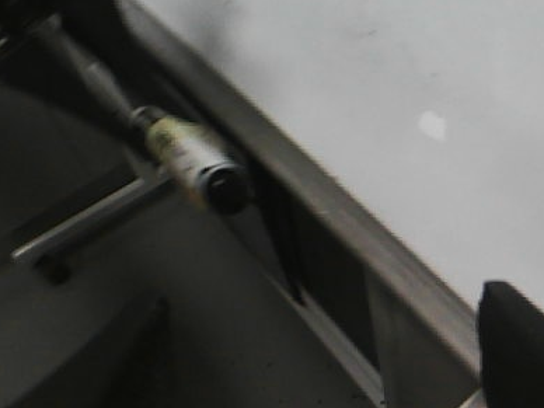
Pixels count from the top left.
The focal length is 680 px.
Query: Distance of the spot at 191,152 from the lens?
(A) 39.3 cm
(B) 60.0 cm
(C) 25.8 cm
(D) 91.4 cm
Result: (C) 25.8 cm
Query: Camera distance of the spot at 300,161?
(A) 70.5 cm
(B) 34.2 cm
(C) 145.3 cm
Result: (B) 34.2 cm
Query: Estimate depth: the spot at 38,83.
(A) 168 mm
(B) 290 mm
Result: (B) 290 mm
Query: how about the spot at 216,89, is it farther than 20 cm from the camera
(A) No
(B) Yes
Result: (B) Yes
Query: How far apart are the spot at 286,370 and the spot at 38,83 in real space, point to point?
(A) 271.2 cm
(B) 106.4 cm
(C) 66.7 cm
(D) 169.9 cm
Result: (B) 106.4 cm
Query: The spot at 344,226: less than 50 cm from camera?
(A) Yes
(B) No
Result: (A) Yes
